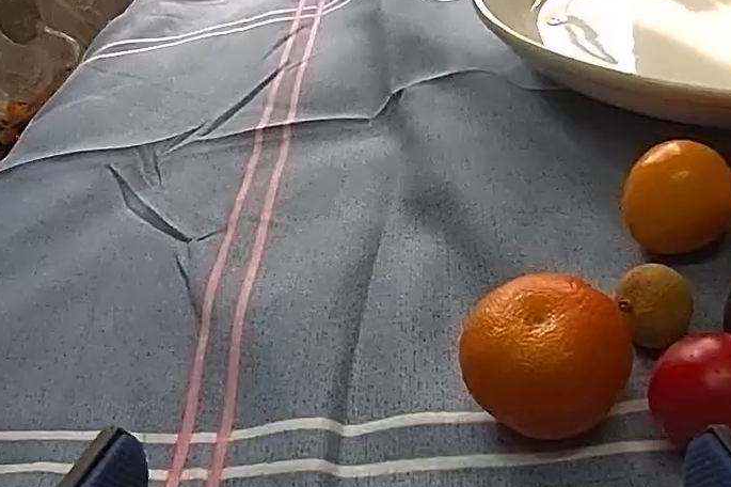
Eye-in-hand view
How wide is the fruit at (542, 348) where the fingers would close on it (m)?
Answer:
roughly 0.043 m
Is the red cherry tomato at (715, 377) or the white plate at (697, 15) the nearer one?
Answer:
the red cherry tomato
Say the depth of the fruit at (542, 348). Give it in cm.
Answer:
roughly 15.1 cm
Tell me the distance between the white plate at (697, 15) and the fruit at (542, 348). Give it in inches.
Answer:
roughly 9.9 in
